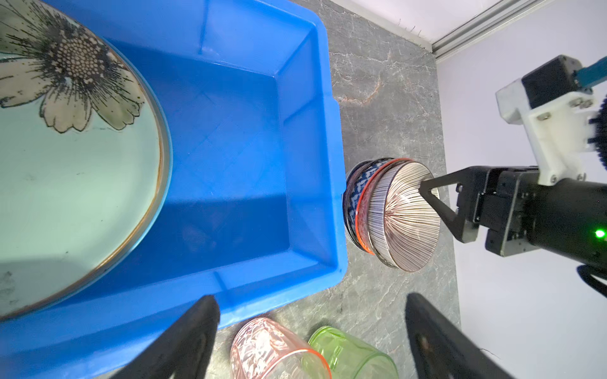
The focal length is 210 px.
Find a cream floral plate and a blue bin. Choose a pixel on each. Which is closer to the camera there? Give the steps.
Cream floral plate: pixel (85, 144), depth ≈ 16.0 cm
Blue bin: pixel (245, 240), depth ≈ 24.8 cm
Compare the depths: 16.0 < 24.8
Closer: cream floral plate
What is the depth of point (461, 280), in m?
0.507
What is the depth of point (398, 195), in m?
0.276
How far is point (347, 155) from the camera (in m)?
0.350
